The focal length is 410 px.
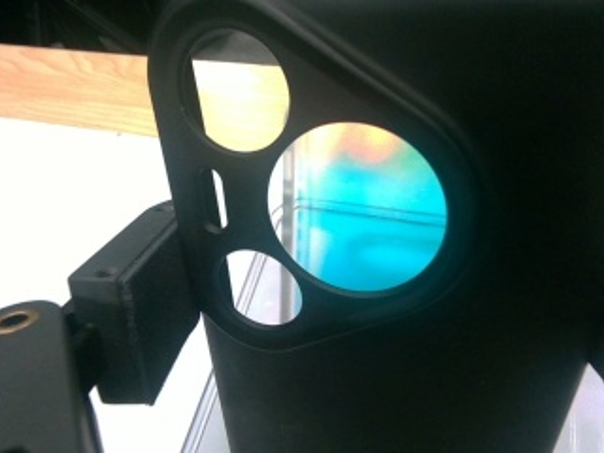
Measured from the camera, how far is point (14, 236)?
0.818 ft

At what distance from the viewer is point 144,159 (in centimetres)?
26.0

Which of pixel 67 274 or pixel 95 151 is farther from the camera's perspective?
pixel 95 151

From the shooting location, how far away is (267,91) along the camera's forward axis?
0.303 meters

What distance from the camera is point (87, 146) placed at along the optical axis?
278 millimetres

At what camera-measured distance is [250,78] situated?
0.315 meters

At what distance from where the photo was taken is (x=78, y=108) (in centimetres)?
34.1

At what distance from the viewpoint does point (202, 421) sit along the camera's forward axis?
0.170 m

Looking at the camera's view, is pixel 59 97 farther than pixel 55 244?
Yes

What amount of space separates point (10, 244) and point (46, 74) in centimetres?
20.1

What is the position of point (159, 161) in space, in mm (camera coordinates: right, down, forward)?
(-85, -39, 256)

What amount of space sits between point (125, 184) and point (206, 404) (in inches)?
5.62

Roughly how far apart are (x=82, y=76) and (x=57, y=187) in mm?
148

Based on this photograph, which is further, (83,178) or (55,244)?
(83,178)

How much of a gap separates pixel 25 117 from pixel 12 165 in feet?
0.278

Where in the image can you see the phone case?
[540,189]

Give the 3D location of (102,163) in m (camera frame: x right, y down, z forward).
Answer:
(-0.123, -0.040, 0.266)

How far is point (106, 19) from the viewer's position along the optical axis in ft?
4.409
